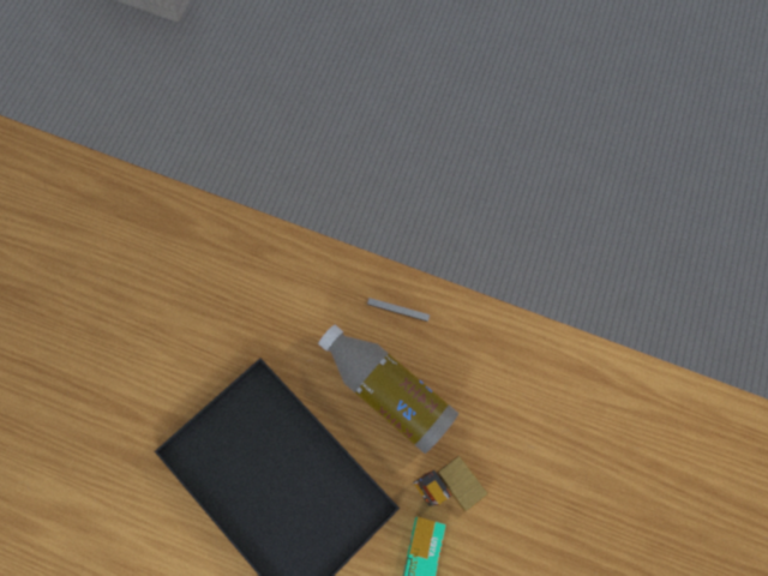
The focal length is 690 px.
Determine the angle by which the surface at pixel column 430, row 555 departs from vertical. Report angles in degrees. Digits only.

90

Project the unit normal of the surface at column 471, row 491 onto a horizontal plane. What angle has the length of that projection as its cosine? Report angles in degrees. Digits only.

90

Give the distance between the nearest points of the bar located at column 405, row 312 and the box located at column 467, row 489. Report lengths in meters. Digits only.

0.165

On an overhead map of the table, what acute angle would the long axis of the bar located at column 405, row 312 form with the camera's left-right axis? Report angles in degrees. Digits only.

14

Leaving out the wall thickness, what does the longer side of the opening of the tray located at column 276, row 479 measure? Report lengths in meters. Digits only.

0.227

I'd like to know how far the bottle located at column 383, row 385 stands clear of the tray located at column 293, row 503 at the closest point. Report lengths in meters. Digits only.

0.050

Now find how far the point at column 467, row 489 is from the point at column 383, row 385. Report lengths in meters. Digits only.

0.152

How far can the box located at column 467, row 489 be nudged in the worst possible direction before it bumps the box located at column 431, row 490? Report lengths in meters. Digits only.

0.011

